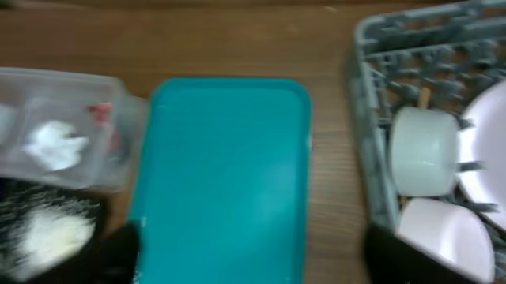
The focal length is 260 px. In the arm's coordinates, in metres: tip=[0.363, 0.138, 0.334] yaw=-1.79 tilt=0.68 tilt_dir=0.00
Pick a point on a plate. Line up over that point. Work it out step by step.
Plate: at (489, 142)
Where the gripper would land: (287, 209)
Gap right in the image ≈ 0.275 m
Gap up in the image ≈ 0.091 m
Image right, in the arm's axes = (cos(yaw), sin(yaw)) = (cos(-1.79), sin(-1.79)) = (-0.217, -0.976)
Image up, in the arm's axes = (-sin(yaw), cos(yaw)) = (0.976, -0.217)
Move = gap right * image right + gap up * image up = 0.275 * (-0.217, -0.976) + 0.091 * (0.976, -0.217) = (0.029, -0.288) m
New position = tip + move = (0.363, 0.138) + (0.029, -0.288) = (0.392, -0.150) m
Distance to move = sqrt(0.029^2 + (-0.288)^2) = 0.289 m
Lined up already (within 0.02 m)? 0.289 >= 0.02, so no
